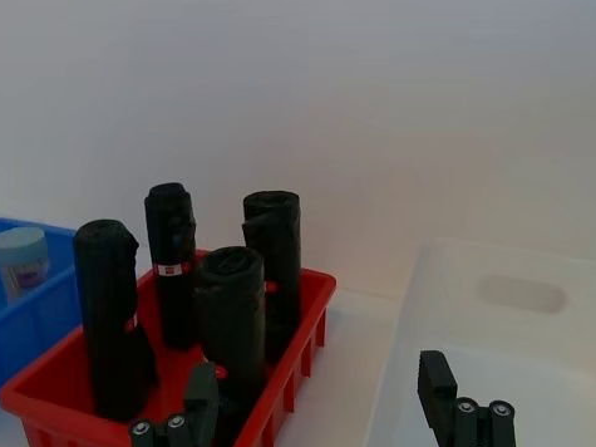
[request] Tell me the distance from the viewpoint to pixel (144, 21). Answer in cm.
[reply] 55.7
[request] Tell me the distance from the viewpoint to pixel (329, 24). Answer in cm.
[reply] 48.7
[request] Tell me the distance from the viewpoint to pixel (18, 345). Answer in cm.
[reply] 43.9
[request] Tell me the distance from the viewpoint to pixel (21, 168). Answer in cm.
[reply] 71.3
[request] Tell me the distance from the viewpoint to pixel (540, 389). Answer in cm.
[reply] 43.8
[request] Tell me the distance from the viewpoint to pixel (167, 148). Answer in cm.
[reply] 61.4
